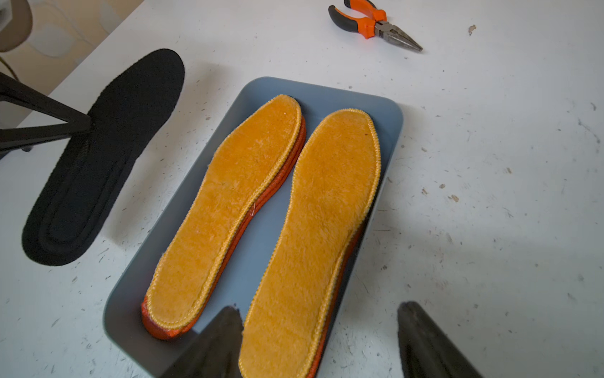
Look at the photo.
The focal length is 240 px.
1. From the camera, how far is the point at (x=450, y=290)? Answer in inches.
7.3 in
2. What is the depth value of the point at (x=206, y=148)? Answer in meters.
0.257 m
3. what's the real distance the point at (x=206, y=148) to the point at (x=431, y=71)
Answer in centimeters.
27.6 cm
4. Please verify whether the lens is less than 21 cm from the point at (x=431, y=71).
no
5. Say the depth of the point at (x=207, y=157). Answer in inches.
10.4 in
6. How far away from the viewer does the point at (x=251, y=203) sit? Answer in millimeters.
233 mm
